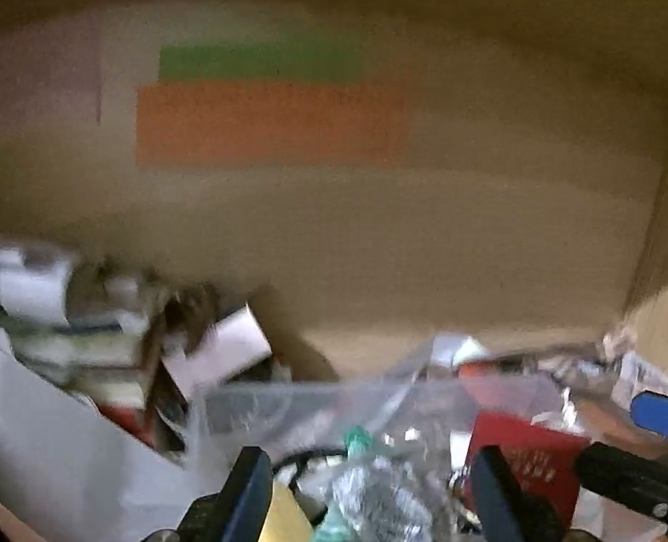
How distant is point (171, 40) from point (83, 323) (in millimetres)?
201

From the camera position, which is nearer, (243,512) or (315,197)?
(243,512)

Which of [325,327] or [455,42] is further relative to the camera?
[325,327]

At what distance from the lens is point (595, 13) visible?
18.3cm

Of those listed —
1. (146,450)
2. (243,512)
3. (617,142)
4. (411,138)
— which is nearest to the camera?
(243,512)

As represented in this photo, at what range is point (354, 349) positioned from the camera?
0.406 meters

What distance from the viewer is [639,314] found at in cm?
43.9

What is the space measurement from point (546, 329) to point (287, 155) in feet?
1.094

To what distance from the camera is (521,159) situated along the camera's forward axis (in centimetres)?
36.8

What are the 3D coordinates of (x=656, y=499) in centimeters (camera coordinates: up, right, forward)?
(-6.8, 10.2, 9.8)

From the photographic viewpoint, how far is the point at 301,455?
25.9cm

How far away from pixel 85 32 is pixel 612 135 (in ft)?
1.553

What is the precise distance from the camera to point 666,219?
1.303 ft

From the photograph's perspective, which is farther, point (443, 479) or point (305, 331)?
point (305, 331)

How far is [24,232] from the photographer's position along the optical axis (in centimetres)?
29.3

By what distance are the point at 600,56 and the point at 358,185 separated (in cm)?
23.2

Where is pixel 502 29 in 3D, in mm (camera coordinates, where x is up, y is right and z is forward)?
(194, 124, 292)

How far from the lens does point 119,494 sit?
231mm

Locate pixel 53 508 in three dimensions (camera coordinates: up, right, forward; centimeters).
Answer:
(-12.5, -16.5, 18.8)

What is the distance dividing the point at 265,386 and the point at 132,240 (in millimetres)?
162

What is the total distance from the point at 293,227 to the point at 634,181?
1.200ft

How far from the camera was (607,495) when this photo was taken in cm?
11.8

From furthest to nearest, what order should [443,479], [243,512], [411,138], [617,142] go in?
[617,142], [411,138], [443,479], [243,512]
